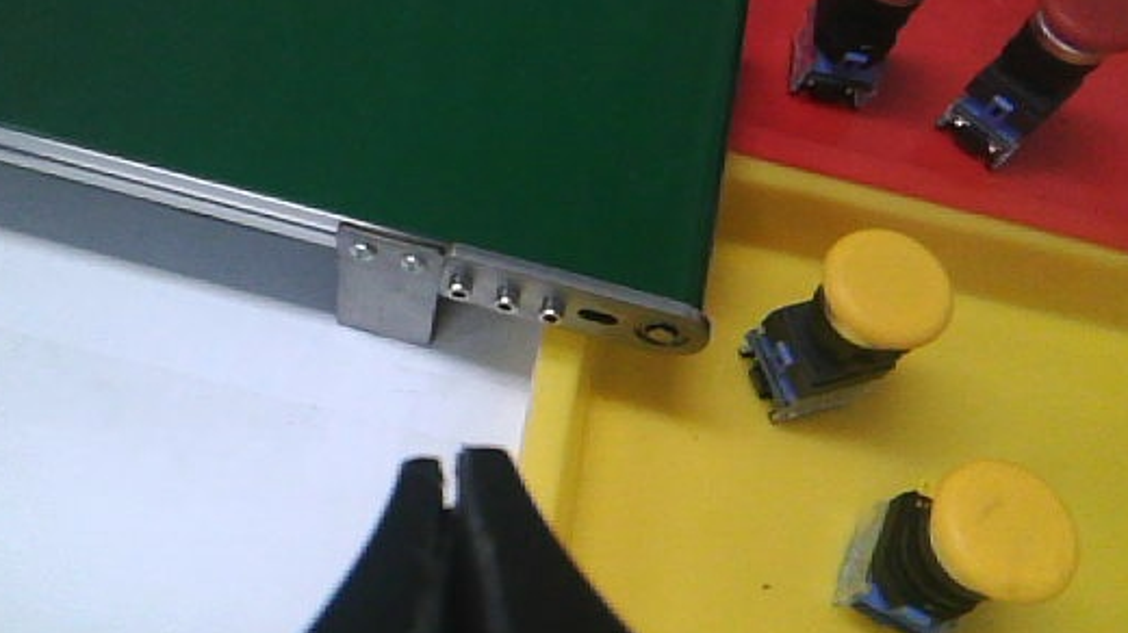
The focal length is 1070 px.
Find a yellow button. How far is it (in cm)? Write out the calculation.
Location: (1003, 532)
Edge pixels: (931, 531), (1074, 531)
Apparent span = 1074 - 931 = 143 px
Real span ≈ 3.7 cm
Distance = focal length * real span / apparent span = 1070 * 3.7 / 143 = 27.7 cm
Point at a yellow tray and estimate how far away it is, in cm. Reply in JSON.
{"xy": [708, 519], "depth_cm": 34.6}
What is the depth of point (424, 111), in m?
0.332
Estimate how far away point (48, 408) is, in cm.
34.7
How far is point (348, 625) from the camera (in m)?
0.081
